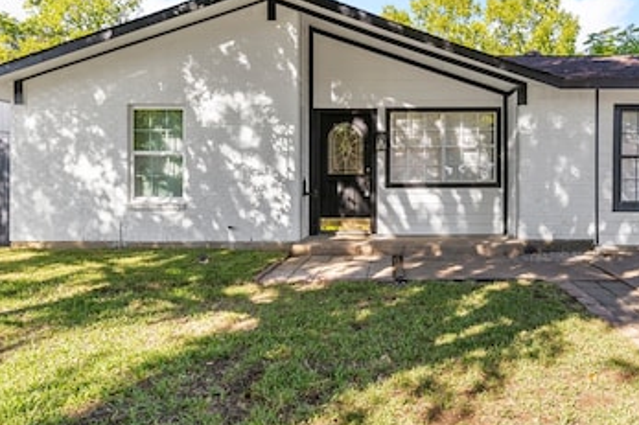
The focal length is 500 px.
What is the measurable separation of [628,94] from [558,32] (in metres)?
22.3

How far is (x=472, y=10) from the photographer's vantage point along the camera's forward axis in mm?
28034

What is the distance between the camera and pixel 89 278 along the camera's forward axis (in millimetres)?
6948

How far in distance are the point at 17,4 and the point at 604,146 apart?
3510cm

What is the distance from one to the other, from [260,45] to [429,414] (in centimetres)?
710

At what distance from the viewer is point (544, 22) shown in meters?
26.3

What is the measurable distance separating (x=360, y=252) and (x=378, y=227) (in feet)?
3.32

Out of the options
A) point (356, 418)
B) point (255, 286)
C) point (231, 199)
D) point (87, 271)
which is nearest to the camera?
point (356, 418)

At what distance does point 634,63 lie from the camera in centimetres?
829

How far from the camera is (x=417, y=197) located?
347 inches

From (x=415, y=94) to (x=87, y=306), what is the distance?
5965mm

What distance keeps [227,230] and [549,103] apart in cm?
574

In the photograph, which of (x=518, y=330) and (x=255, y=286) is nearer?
(x=518, y=330)

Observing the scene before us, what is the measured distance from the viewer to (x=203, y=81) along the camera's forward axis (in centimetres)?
877

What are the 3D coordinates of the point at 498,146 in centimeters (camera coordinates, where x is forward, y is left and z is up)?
(857, -324, 120)

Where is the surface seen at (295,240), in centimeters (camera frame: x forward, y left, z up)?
(850, 32, -44)

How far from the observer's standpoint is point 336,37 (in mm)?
8914

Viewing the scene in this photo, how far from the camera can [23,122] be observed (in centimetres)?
930

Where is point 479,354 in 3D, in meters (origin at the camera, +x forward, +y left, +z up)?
(3.59, -1.20, -1.04)

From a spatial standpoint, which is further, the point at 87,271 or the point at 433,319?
the point at 87,271

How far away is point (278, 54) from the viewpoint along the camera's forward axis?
8.42 meters

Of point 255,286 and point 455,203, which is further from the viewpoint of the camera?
point 455,203

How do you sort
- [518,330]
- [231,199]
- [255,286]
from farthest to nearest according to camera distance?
[231,199], [255,286], [518,330]
